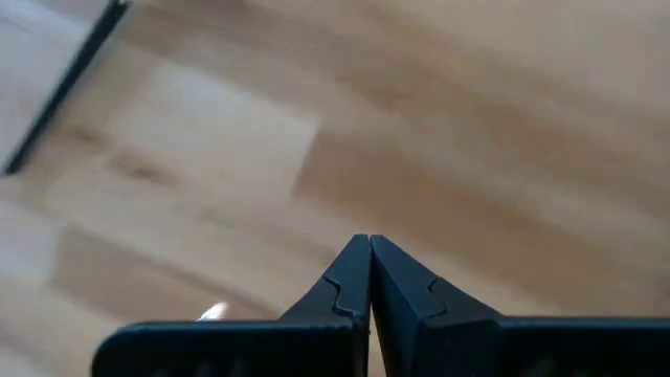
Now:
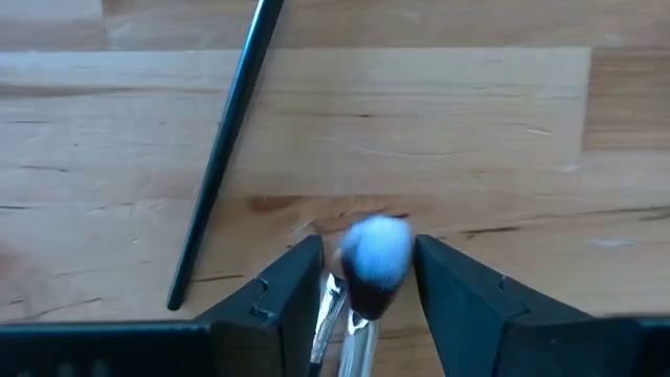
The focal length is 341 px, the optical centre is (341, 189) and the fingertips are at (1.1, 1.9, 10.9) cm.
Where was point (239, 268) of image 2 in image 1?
[57, 168]
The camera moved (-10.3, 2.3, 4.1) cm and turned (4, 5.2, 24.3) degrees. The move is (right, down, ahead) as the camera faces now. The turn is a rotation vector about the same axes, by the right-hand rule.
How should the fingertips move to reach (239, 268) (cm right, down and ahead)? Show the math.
In image 1: (57, 168)
Lens distortion: small
Corrected for the turn = (57, 168) rotated by (-4, -5.2, -24.3) degrees = (21, 327)
Shift in x = 21 - 239 = -218 px
Pixels from centre = 21 - 341 = -320 px
Depth = (focal length · move right - pixels from centre · move ahead) / shift = (341 · (-10.3) - (-320) · 4.1) / (-218) = (-3512.3 - (-1312)) / (-218) = -2200.3 / (-218) = 10.1 cm
Right of the camera = (x - centre x) · depth / focal length = (239 - 341) · 10.1 / 341 = -3.0 cm
Down from the camera = (y - centre y) · depth / focal length = (268 - 189) · 10.1 / 341 = 2.3 cm
From the fingertips = (right, down, depth) - fingertips = (-3.0, 2.3, 10.1) - (1.1, 1.9, 10.9) = (-4.1, 0.4, -0.8) cm
If I closed now, would that point be between the fingertips? maybe
